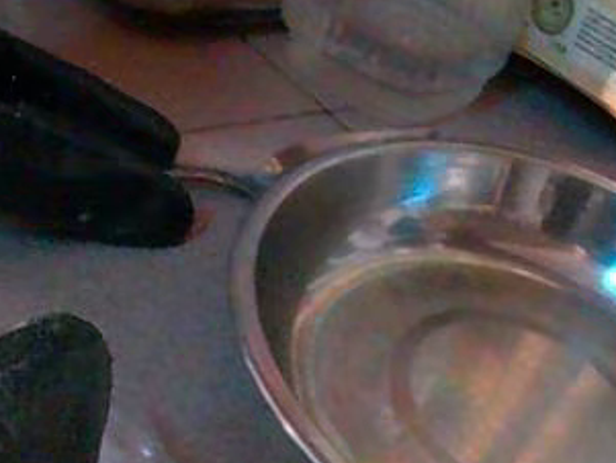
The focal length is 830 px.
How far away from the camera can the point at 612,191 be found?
0.25 metres

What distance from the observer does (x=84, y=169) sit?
212 mm

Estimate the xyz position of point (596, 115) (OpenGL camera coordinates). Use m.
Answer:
(0.122, 0.048, -0.354)

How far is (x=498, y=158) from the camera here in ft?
0.83

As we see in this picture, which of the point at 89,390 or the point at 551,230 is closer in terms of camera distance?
the point at 89,390

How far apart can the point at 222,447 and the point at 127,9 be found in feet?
0.74

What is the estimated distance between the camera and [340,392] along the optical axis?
208 millimetres

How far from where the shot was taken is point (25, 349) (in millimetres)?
84

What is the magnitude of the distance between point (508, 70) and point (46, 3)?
198 mm

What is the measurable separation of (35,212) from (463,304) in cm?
12.0

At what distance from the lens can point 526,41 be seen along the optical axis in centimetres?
35.1

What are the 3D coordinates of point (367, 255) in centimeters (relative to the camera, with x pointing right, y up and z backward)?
(1.7, -0.7, -24.3)

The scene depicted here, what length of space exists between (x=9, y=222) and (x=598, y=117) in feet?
0.80

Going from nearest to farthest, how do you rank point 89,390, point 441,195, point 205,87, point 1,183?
point 89,390 → point 1,183 → point 441,195 → point 205,87

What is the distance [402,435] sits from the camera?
201 mm

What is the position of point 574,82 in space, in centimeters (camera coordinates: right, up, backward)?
(10.7, 5.9, -33.8)

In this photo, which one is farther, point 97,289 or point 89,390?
point 97,289

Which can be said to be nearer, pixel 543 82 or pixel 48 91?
pixel 48 91

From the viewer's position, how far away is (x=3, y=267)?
21.7 cm

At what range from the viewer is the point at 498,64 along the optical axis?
1.131 feet

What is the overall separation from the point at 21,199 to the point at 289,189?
0.222 ft

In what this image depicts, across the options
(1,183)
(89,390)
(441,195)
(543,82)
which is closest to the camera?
(89,390)

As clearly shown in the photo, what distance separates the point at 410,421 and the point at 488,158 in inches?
3.47
